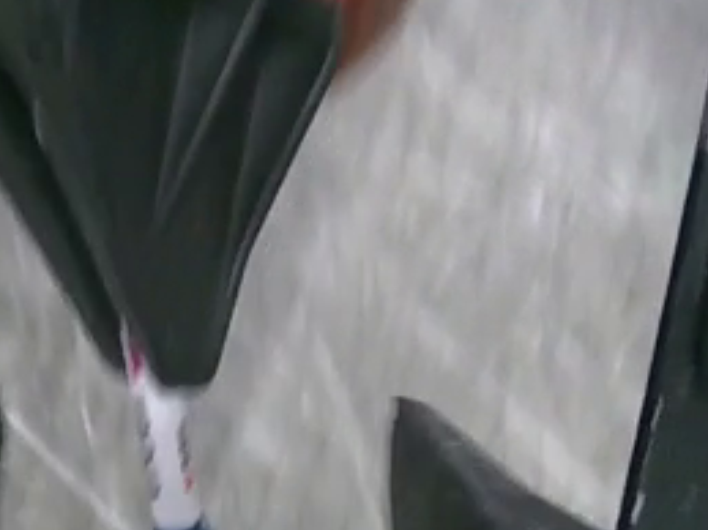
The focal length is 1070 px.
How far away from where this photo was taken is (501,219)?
1.344 ft

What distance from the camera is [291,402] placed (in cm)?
34.6

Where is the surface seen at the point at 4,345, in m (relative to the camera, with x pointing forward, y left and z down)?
(0.321, 0.108, 0.025)

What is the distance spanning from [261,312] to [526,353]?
0.097 meters

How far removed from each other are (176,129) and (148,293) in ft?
0.101

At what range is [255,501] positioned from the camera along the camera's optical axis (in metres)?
0.327

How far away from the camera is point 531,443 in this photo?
1.211ft

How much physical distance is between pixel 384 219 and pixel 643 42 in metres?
0.166

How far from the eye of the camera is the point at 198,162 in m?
0.197

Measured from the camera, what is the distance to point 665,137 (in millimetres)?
459

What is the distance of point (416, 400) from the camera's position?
0.359 m

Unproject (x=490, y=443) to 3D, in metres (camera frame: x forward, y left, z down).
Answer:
(0.364, -0.045, 0.060)

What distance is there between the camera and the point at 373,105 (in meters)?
0.415

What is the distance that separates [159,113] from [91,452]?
160 millimetres

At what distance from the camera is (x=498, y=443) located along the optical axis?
1.196 feet

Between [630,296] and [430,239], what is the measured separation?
8.0cm

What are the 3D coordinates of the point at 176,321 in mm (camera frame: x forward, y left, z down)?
(203, 34, 11)

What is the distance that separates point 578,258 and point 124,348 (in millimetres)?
243
